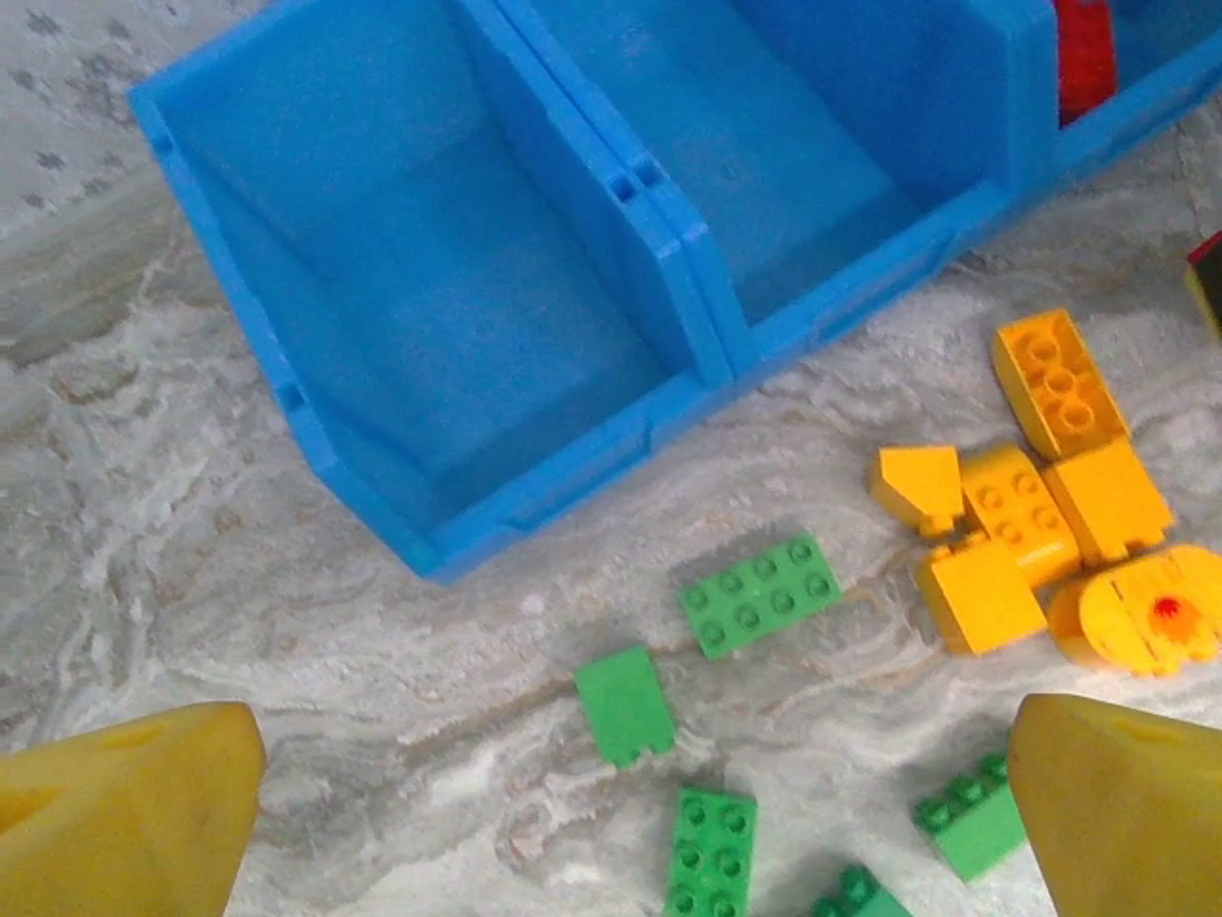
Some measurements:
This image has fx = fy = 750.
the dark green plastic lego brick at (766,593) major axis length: 63 millimetres
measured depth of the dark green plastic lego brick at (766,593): 319 millimetres
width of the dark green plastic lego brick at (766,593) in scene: 32 millimetres
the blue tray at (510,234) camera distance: 398 millimetres
